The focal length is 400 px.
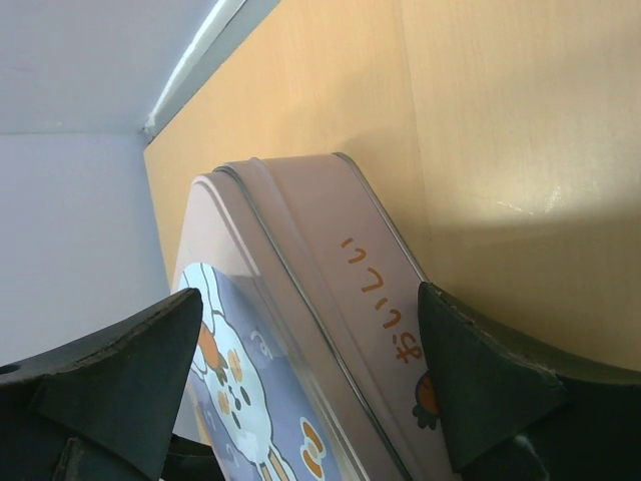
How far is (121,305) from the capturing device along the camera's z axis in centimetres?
58.5

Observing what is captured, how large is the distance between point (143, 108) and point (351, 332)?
47.6 centimetres

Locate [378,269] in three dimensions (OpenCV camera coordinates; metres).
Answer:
(0.021, 0.009, 0.147)

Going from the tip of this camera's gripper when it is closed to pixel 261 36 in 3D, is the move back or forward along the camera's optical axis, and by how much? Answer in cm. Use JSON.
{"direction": "forward", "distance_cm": 8.2}

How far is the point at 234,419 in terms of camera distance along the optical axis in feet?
0.582

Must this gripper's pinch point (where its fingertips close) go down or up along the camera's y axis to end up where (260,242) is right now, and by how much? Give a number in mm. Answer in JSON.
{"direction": "up", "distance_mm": 20}

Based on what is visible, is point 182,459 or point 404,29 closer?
point 404,29

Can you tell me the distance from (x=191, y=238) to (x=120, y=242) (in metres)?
0.482

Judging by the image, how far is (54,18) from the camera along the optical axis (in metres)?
0.273

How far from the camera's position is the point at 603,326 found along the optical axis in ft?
0.343

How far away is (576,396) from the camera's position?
2.19 inches

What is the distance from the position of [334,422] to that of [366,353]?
0.024 metres

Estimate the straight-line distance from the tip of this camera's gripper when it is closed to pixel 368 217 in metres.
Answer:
0.039

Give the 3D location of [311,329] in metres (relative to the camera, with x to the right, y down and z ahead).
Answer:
(-0.003, 0.027, 0.123)

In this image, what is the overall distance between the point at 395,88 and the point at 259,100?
0.121 metres

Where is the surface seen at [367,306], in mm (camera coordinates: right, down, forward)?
(15, 22, 137)

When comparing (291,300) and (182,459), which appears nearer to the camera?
(291,300)

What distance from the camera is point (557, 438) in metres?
0.061

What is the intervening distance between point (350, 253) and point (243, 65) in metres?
0.175

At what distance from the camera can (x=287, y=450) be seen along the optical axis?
13.9cm

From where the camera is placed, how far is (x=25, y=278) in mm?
522

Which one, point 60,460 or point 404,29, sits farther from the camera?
point 404,29

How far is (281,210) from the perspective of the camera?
0.469 ft

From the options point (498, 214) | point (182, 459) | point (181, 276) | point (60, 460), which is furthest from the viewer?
point (182, 459)

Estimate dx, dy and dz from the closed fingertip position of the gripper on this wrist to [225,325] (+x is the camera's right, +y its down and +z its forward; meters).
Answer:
(-0.033, 0.013, 0.008)

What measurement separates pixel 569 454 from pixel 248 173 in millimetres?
122

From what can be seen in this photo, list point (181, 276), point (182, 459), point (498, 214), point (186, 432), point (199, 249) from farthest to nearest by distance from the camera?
point (186, 432) → point (182, 459) → point (181, 276) → point (199, 249) → point (498, 214)
